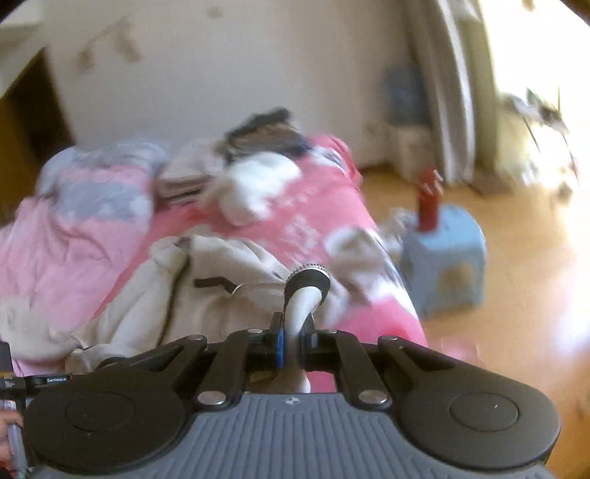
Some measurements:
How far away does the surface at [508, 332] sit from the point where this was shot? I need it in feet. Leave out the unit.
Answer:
2.3
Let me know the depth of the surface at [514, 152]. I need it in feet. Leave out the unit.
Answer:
4.0
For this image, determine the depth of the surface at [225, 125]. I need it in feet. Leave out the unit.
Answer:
5.4
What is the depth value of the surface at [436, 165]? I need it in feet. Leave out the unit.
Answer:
4.8
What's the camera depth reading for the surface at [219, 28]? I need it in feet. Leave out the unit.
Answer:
4.1
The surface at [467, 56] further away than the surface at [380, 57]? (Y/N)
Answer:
N
